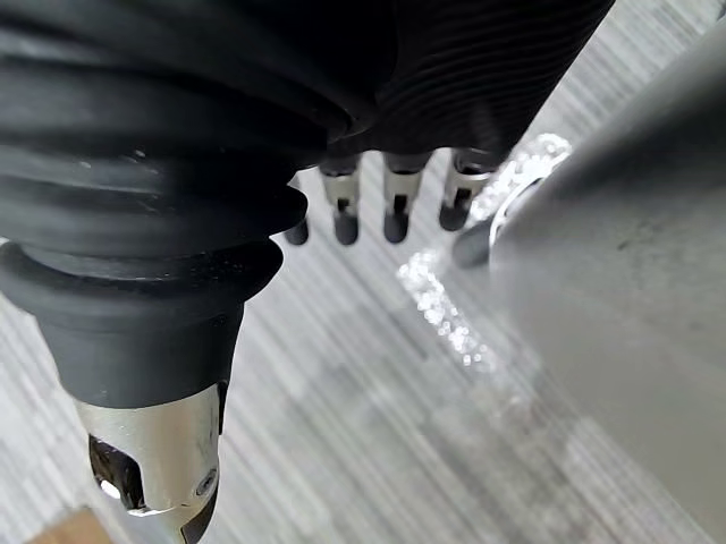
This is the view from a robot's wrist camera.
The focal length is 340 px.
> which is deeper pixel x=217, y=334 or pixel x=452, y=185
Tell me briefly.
The more distant is pixel x=452, y=185.
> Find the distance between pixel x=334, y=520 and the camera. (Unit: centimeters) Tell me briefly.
Somewhere near 66.0 cm.
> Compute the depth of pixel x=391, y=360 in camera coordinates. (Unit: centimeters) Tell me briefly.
About 60.3 cm from the camera.
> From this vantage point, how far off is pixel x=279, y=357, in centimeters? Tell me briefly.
65.4 cm, roughly.
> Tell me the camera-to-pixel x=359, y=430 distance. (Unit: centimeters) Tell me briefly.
I'd estimate 63.0 cm.
